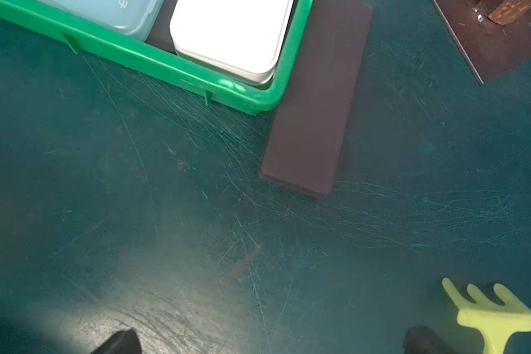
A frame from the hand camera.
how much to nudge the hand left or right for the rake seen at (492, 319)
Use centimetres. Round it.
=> 20 cm right
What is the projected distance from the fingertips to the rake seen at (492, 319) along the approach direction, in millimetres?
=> Approximately 116 mm
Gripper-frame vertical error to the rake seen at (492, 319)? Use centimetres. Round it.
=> 12 cm down
